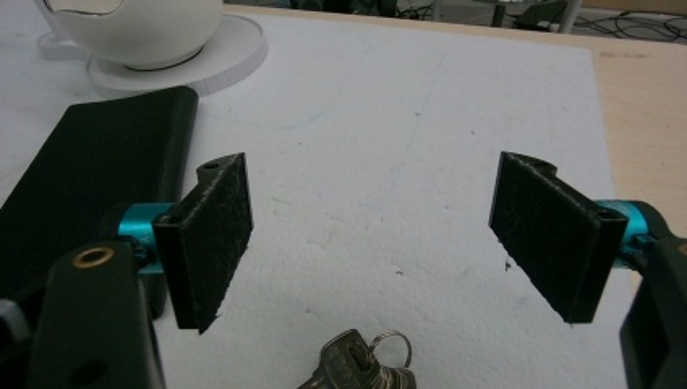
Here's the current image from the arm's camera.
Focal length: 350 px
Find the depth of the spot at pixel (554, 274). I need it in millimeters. That's 84 millimeters.
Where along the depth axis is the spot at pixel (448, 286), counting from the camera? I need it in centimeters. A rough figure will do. 16 centimeters or so.
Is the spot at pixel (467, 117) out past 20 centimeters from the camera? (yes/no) yes
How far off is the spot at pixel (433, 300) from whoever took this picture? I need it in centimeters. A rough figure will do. Close to 16 centimeters.
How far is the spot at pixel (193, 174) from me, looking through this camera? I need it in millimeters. About 230 millimeters.
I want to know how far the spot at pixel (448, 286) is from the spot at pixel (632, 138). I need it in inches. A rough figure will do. About 7 inches apart.
